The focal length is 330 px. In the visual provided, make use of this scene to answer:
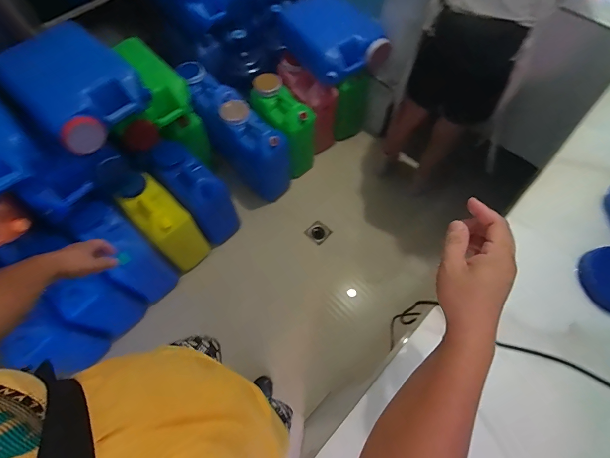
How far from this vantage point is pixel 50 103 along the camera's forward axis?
1016mm

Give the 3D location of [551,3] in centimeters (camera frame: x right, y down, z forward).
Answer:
(62.8, -57.5, 83.7)

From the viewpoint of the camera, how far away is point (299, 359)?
1453 millimetres

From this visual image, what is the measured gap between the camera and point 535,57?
103.3cm

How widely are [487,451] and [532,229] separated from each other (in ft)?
1.307

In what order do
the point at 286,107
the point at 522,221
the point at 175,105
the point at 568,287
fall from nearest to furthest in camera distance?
1. the point at 568,287
2. the point at 522,221
3. the point at 175,105
4. the point at 286,107

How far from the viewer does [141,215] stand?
1270 millimetres

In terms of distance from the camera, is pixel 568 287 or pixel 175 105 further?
pixel 175 105

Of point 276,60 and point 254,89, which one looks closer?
point 254,89

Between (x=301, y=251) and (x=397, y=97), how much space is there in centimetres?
80.0

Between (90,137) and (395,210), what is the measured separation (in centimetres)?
120.6

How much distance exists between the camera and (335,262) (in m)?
1.578

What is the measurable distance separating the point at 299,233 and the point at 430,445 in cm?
131.2

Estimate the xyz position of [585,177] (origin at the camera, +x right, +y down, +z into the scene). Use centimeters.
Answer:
(57.0, -10.5, 66.6)

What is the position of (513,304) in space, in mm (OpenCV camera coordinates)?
(364, 132, 571)

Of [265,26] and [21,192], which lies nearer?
[21,192]

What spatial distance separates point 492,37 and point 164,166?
45.61 inches

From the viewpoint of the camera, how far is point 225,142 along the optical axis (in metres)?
1.432

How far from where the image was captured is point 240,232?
160.9 cm

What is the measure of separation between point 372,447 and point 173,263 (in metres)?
1.234

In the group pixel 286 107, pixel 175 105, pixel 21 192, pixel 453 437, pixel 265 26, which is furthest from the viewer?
pixel 265 26

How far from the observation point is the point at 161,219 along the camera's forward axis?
120.3 centimetres

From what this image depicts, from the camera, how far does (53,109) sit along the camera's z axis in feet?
3.353
